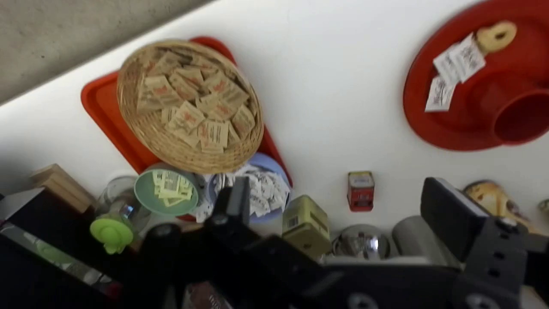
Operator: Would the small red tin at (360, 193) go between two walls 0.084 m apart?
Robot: Yep
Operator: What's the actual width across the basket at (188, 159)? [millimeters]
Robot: 224 mm
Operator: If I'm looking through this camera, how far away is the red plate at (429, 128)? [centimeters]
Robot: 54.2 cm
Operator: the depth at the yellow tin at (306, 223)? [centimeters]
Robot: 59.3 cm
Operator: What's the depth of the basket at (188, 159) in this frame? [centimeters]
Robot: 54.1 cm
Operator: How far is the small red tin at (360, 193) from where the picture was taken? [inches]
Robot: 23.2 in
